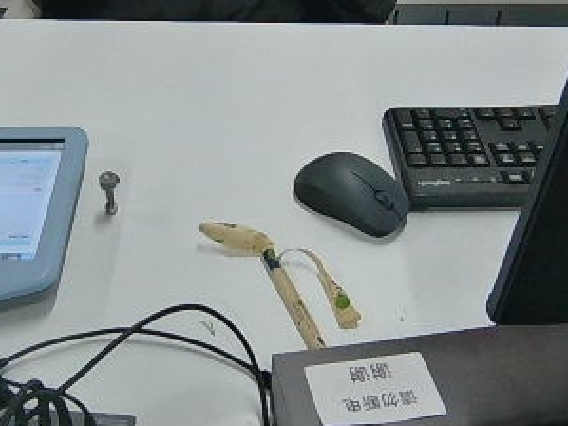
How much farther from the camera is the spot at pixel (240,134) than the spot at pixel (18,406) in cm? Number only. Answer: 34.4
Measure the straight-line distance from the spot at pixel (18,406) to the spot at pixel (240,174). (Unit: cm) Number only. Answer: 35.9
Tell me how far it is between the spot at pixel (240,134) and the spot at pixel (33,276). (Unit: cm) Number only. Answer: 28.4
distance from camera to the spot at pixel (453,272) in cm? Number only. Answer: 75.5
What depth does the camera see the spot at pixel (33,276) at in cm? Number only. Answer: 68.7
